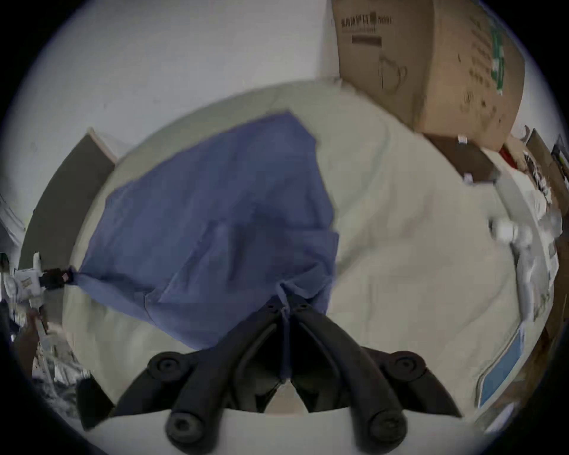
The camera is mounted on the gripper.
In this photo, of the point at [376, 111] and the point at [346, 234], the more distant one is the point at [376, 111].
Of the point at [302, 319] and the point at [385, 147], the shallower in depth is the point at [302, 319].
The point at [218, 223] has a depth from the camera of 21.6 cm.
In this image, the depth of the point at [396, 350] is roughly 11.0 cm.
The direct distance between the point at [385, 147] and the point at [376, 111] works out to 18.5 cm.
The depth at the point at [304, 236] is 17.8 cm.
Going straight from the point at [304, 236] to the point at [302, 319] covers 10.9 cm.
